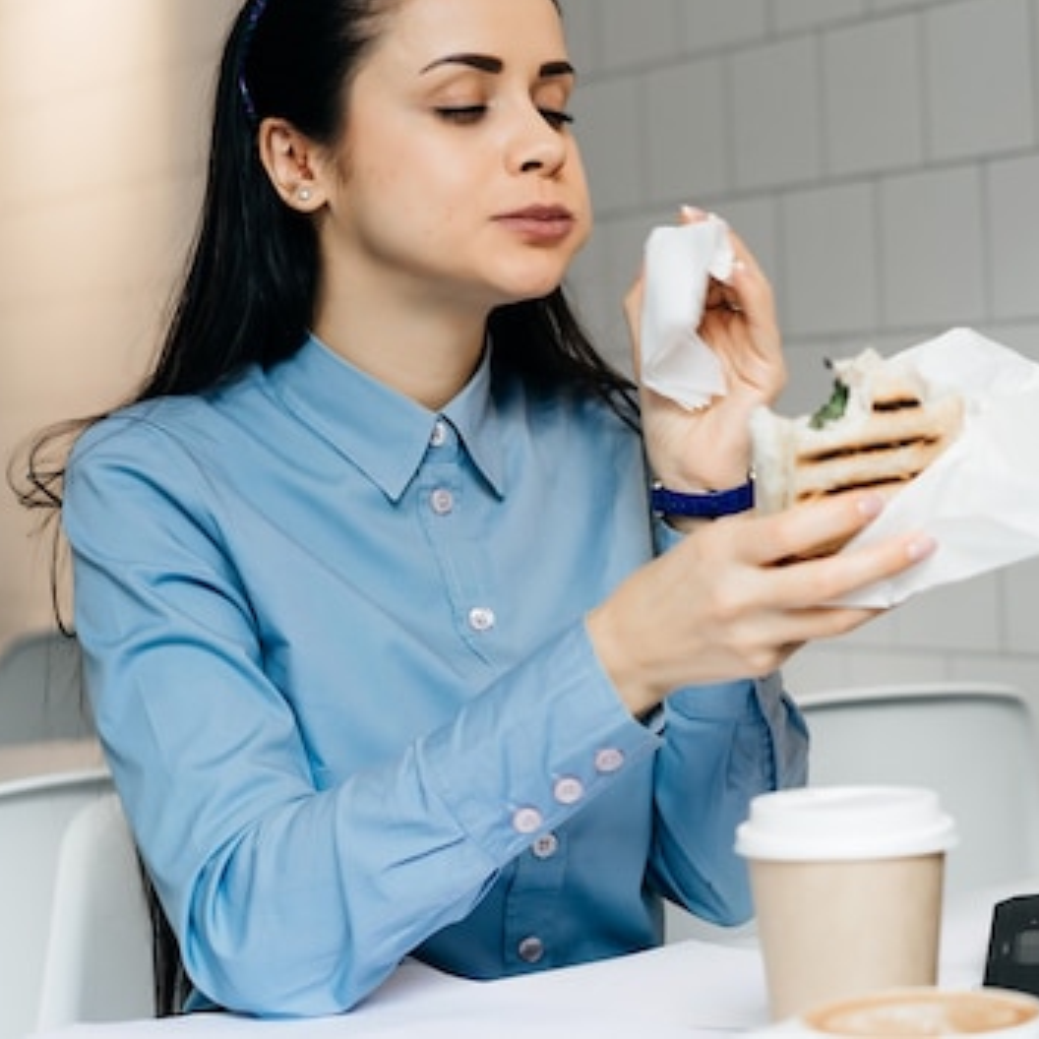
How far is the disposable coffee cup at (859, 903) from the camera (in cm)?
98.5
